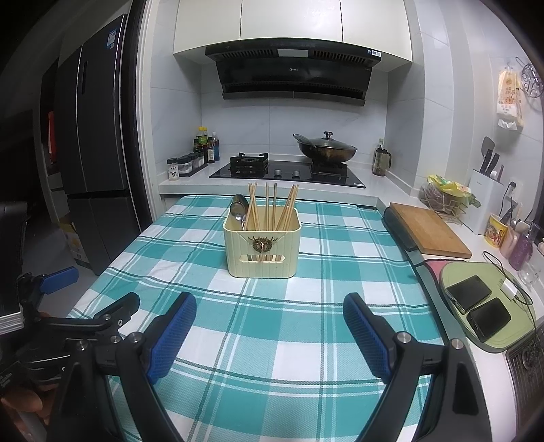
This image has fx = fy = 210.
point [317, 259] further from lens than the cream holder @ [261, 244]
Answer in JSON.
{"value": true}
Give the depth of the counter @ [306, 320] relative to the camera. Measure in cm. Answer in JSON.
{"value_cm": 37.8}
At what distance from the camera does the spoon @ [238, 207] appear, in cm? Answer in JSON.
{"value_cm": 49.5}
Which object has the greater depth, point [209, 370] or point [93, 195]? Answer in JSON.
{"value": "point [93, 195]"}
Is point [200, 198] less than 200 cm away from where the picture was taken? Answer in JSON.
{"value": true}
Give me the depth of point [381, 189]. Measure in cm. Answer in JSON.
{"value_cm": 90.7}
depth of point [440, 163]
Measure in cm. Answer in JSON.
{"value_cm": 73.5}
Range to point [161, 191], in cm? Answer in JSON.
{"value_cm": 94.1}
